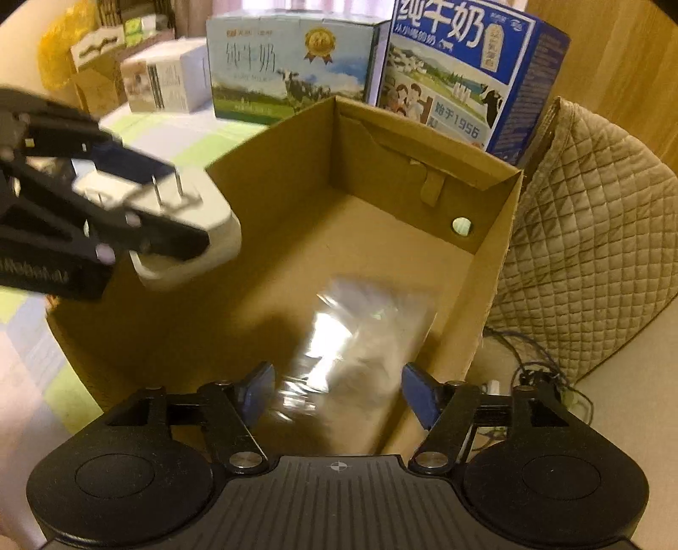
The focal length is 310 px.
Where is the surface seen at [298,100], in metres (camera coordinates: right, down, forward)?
(-0.061, -0.297, 0.422)

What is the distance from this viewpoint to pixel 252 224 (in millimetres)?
297

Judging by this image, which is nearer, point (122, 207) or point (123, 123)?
point (122, 207)

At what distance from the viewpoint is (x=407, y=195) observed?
340 millimetres

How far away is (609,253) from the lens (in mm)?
391

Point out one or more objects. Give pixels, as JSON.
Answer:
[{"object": "clear plastic bag", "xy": [364, 334]}]

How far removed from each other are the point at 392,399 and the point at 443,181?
0.22m

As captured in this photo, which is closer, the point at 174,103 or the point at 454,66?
the point at 454,66

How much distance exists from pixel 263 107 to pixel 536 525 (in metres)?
0.56

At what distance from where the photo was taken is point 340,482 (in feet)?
0.17

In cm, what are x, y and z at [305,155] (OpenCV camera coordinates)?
(-3.5, -14.6, 31.2)

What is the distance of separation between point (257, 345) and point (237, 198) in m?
0.13

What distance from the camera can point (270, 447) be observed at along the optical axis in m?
0.23

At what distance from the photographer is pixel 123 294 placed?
187mm

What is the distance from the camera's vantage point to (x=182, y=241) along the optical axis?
0.13 metres

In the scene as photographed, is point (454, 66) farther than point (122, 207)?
Yes

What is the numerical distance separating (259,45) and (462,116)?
12.19 inches

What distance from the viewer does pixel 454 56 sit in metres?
0.28
